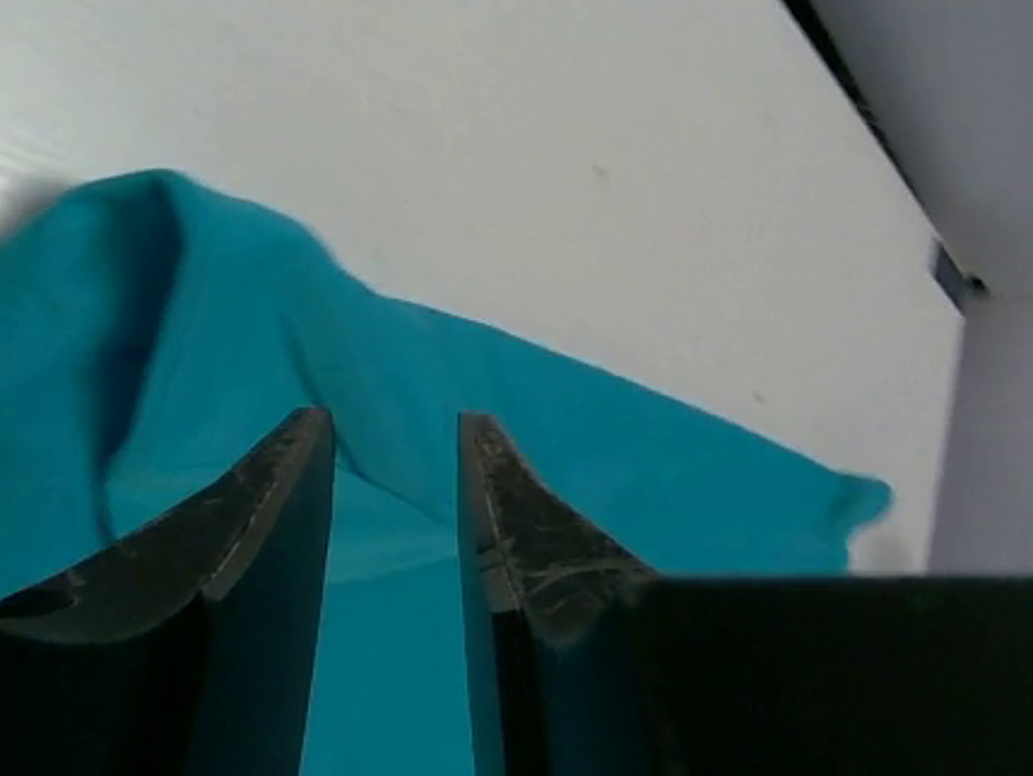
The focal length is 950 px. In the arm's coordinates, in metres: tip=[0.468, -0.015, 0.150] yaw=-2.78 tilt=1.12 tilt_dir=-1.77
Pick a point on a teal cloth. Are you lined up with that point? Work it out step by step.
Teal cloth: at (145, 328)
Spot straight below the gripper: (28, 387)
Error right in the image ≈ 0.027 m
Error up in the image ≈ 0.014 m
Image right, in the arm's axes = (cos(yaw), sin(yaw)) = (cos(-2.78), sin(-2.78)) = (-0.935, -0.354)
Image up, in the arm's axes = (-sin(yaw), cos(yaw)) = (0.354, -0.935)
Move = error right · image right + error up · image up = 0.027 · (-0.935, -0.354) + 0.014 · (0.354, -0.935) = (-0.020, -0.023) m
New position = tip + move = (0.468, -0.015) + (-0.020, -0.023) = (0.448, -0.038) m
Distance to move = √((-0.020)² + (-0.023)²) = 0.030 m
Lined up (within 0.02 m)? 0.030 ≥ 0.02, so no
